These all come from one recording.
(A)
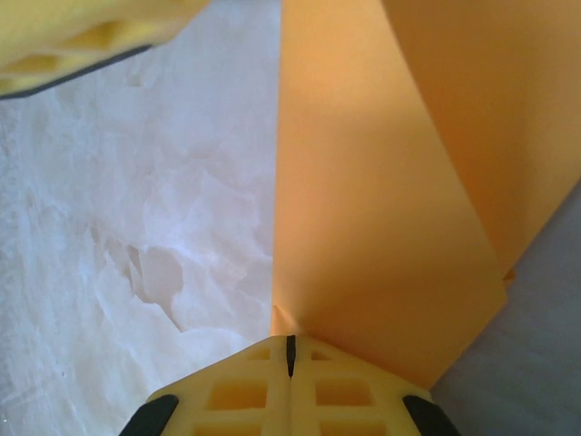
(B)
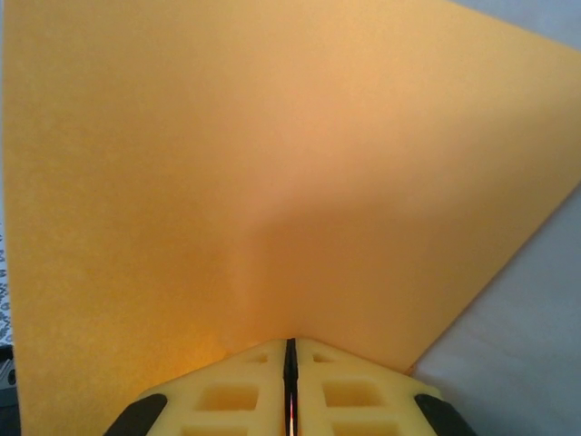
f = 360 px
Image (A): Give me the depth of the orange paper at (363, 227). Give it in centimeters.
7.9 cm.
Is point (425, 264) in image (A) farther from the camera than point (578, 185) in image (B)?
Yes.
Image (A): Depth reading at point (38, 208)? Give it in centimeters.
21.9 cm.
